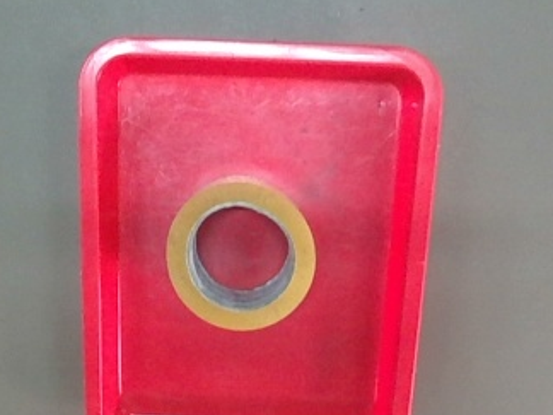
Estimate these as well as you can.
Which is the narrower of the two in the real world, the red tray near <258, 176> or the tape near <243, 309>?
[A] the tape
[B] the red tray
A
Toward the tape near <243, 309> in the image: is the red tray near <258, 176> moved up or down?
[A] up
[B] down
B
